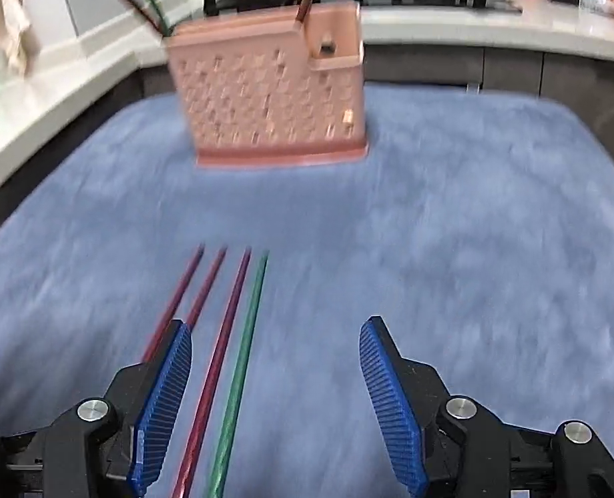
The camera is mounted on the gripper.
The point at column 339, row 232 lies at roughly 33 centimeters from the camera.
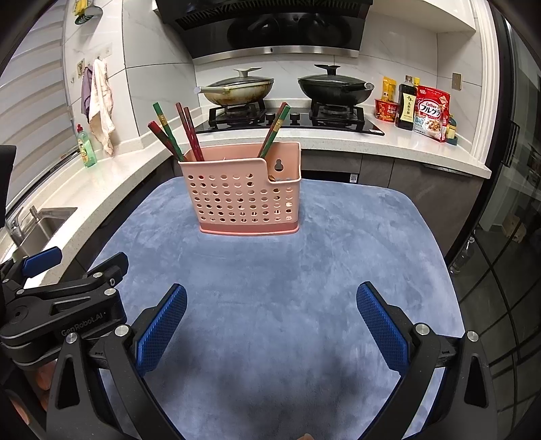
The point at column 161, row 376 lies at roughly 18 centimeters from the camera.
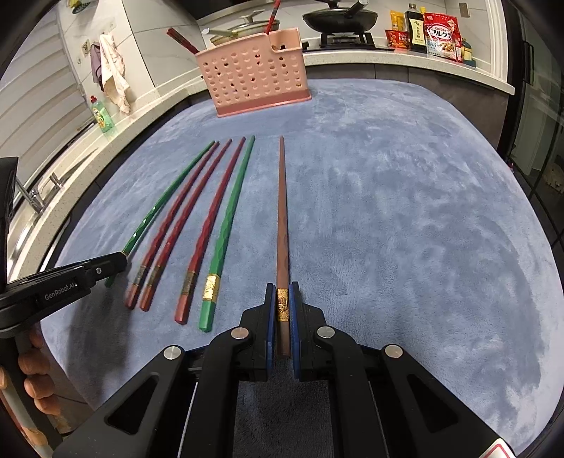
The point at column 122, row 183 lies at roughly 30 centimeters from the camera.
